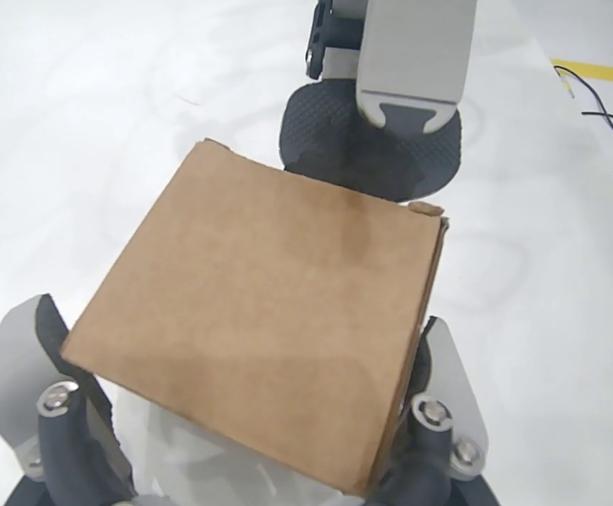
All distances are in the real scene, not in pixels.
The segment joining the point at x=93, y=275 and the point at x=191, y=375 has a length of 13.1 cm.
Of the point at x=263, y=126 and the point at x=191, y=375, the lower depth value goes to the point at x=191, y=375.
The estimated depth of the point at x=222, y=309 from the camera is 8.4 cm.
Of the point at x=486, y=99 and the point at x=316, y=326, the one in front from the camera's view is the point at x=316, y=326.
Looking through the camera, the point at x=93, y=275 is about 16.9 cm away.
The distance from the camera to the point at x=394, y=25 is 7.7 cm.
